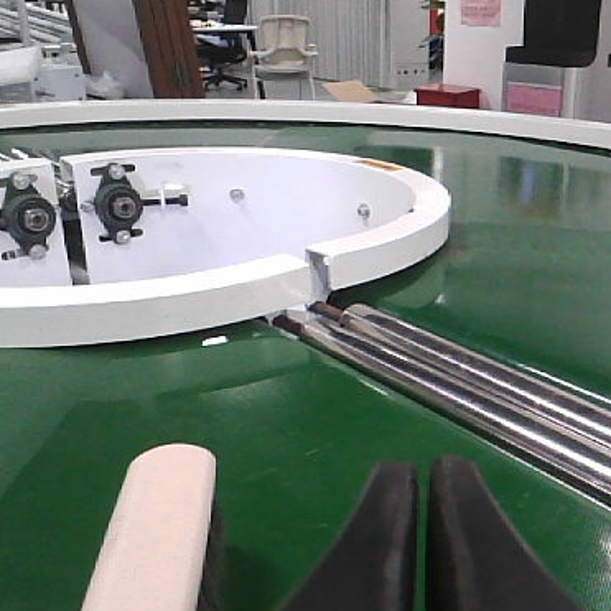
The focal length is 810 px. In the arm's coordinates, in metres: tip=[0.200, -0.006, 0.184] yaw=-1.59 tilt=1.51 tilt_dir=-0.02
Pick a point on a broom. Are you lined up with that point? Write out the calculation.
Broom: pixel (142, 583)
Where the gripper would land if lowered vertically: below the picture
Error right in the picture: about -0.088 m
Error up in the picture: about 0.116 m
Picture right, in the arm's axes = (cos(yaw), sin(yaw)) = (cos(-1.59), sin(-1.59)) = (-0.019, -1.000)
Picture up, in the arm's axes = (-sin(yaw), cos(yaw)) = (1.000, -0.019)
Move = error right * picture right + error up * picture up = -0.088 * (-0.019, -1.000) + 0.116 * (1.000, -0.019) = (0.118, 0.086) m
Target = tip + move = (0.200, -0.006) + (0.118, 0.086) = (0.318, 0.080) m
Length of the move = sqrt(0.118^2 + 0.086^2) = 0.146 m
Lined up (within 0.02 m)? 0.146 >= 0.02, so no
